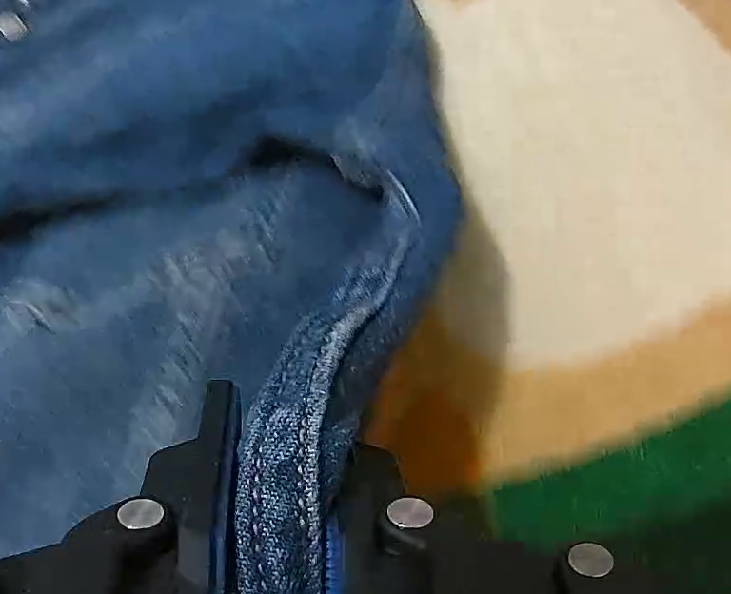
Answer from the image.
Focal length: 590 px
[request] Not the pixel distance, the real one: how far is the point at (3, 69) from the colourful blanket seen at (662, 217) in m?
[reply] ~0.356 m
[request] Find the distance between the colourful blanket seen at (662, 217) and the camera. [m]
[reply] ~0.182 m
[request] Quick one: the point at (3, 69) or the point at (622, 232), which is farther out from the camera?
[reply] The point at (3, 69)
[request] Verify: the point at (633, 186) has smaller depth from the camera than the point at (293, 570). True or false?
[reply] False
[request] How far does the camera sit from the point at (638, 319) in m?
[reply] ~0.169 m
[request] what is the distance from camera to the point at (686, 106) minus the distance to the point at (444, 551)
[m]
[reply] ~0.124 m
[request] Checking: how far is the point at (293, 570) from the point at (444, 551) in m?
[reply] ~0.025 m
